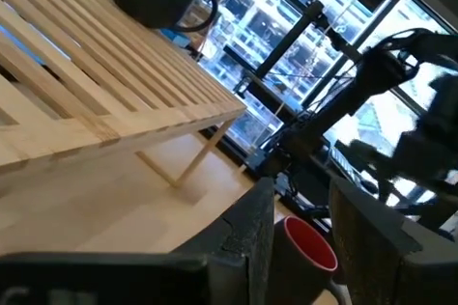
how far is the hand from the slatted rack at (74, 72) at the finger tips
Measure in millimeters.
144 mm.

